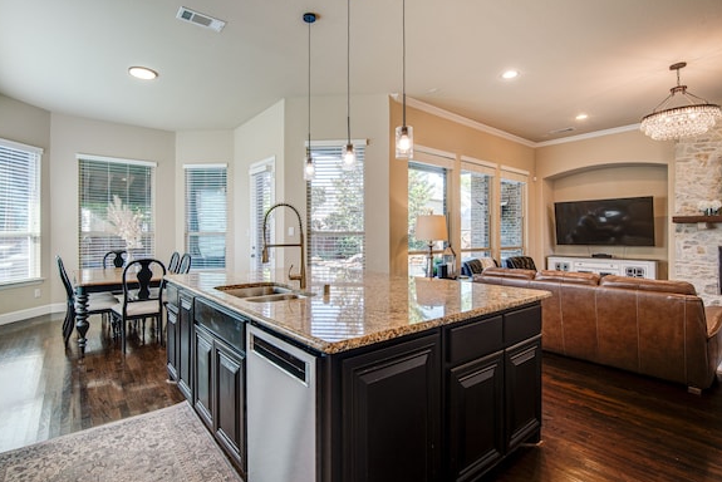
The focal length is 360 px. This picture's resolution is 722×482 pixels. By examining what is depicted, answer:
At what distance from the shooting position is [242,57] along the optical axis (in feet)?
11.7

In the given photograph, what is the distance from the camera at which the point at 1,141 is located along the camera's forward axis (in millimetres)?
4518

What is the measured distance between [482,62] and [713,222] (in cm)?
453

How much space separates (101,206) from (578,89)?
713cm

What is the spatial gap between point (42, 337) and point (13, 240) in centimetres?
166

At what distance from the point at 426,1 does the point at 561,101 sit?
320 centimetres

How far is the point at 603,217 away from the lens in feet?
22.8

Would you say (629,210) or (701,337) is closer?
(701,337)

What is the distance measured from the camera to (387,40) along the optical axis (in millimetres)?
3327

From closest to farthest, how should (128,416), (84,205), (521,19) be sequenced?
(128,416) → (521,19) → (84,205)

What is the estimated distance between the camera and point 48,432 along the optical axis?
222 centimetres

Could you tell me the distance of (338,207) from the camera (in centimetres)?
473

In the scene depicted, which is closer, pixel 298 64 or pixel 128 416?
pixel 128 416

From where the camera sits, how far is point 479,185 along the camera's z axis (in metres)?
6.28

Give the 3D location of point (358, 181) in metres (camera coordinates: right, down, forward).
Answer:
(-0.04, -0.78, 4.70)

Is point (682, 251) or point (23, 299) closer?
point (23, 299)

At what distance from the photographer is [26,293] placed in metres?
4.91

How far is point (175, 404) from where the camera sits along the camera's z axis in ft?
8.55

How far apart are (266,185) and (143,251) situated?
263cm

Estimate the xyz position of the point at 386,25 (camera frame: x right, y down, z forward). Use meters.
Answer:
(0.21, -1.85, 3.07)

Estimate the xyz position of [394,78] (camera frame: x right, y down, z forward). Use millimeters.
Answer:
(384, -1884, 4157)

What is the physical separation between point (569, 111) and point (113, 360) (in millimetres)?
6630

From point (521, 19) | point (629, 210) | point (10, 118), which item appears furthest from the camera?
point (629, 210)
